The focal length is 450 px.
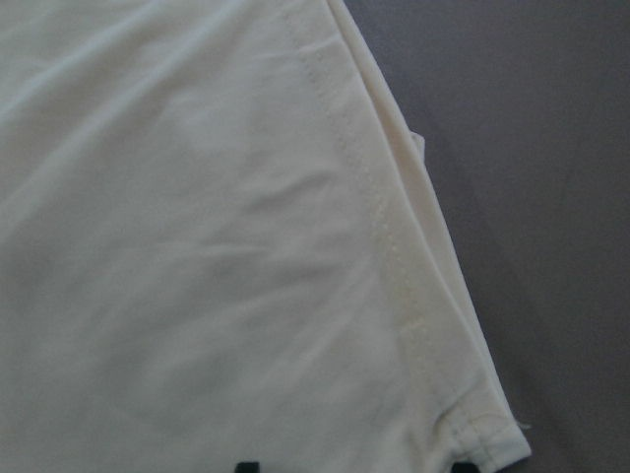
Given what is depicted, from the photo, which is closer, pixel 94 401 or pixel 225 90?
pixel 94 401

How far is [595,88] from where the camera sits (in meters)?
0.179

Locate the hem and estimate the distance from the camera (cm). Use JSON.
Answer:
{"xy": [394, 255], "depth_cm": 16.5}

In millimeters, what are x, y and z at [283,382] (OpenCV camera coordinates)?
(-11, 50, 155)

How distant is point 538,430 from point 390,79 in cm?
13.9

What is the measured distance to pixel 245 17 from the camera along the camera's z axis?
7.74 inches

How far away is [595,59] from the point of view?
0.183m

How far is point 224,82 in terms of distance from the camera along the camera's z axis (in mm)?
188

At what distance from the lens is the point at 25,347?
16.4cm

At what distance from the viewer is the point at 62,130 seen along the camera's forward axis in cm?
18.1

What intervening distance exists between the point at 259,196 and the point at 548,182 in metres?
0.109

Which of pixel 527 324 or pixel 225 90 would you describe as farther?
pixel 225 90

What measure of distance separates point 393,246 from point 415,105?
59 millimetres

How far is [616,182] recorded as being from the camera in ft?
0.555

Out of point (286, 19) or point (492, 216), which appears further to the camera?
point (286, 19)

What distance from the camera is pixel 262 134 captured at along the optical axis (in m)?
0.180

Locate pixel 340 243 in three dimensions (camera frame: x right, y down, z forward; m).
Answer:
(0.009, 0.003, 0.167)

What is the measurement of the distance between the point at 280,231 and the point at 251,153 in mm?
34
